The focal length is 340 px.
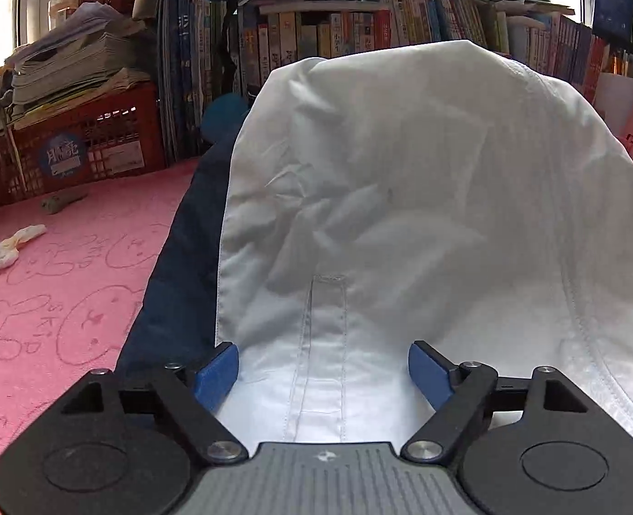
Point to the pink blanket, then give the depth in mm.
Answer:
[53,301], 202 mm

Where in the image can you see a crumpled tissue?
[3, 253]

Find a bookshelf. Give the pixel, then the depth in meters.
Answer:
(373, 27), 0.442 meters

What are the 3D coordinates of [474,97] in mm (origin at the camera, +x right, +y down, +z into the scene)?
(84, -87, 155)

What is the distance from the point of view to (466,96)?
0.513 feet

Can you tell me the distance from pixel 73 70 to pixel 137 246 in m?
0.31

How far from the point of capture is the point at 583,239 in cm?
15.1

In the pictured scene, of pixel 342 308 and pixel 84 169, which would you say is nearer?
pixel 342 308

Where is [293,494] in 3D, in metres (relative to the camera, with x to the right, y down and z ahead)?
(-0.004, 0.040, 0.047)

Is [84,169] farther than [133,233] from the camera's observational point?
Yes

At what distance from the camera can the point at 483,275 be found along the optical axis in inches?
6.20

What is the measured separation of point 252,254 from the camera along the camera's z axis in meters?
0.17

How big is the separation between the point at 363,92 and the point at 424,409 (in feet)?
0.53

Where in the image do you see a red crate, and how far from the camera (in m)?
(76,151), 0.421 m

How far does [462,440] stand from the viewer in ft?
0.20

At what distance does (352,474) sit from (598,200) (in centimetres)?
19.9

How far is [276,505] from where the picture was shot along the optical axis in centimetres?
4.4

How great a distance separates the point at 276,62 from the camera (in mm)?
460

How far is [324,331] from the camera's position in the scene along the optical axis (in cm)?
15.7

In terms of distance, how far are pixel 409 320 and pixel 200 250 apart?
4.57 inches
